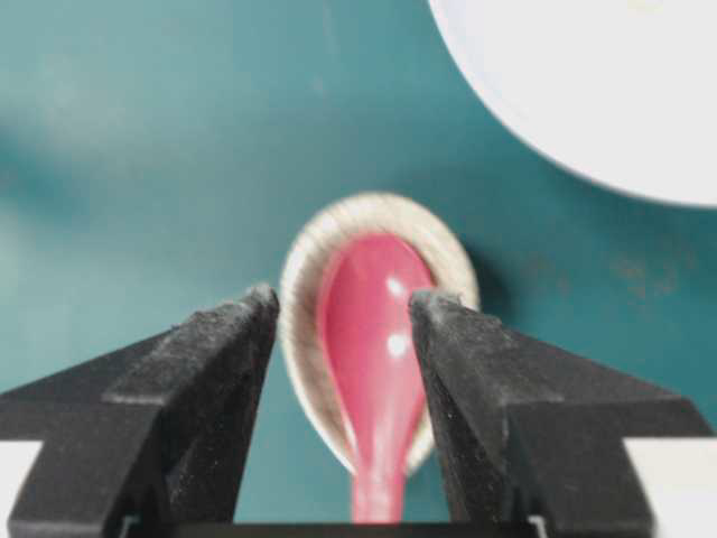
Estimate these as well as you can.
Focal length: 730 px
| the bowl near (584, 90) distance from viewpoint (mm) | 246 |
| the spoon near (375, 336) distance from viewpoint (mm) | 242 |
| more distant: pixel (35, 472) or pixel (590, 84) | pixel (590, 84) |
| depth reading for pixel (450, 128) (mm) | 262 |
